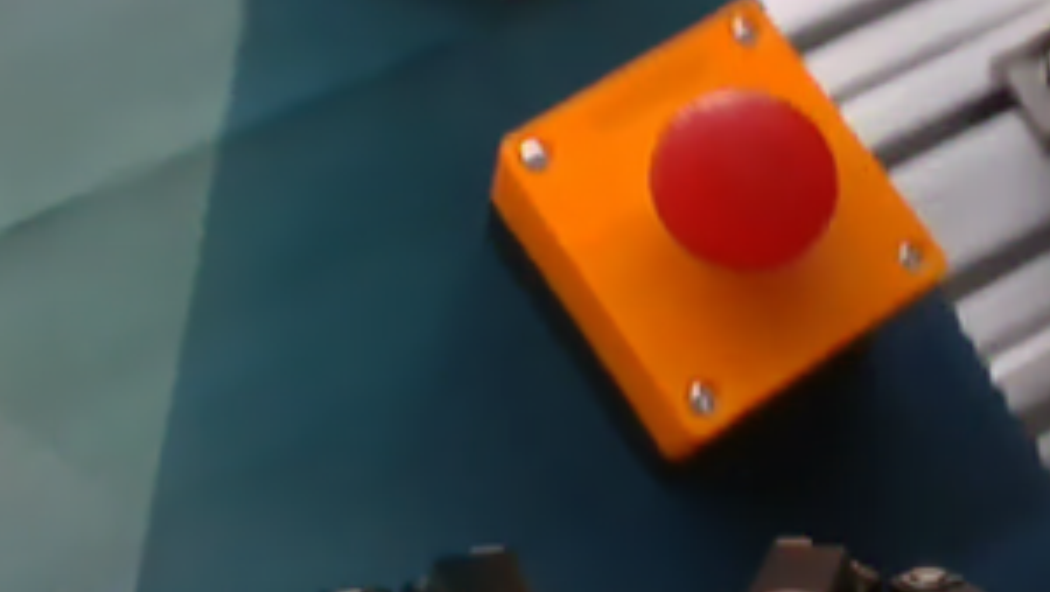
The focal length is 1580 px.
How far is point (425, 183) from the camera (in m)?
0.404
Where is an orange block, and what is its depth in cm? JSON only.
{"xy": [708, 334], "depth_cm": 33.6}
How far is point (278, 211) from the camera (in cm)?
39.5
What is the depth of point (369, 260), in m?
0.395
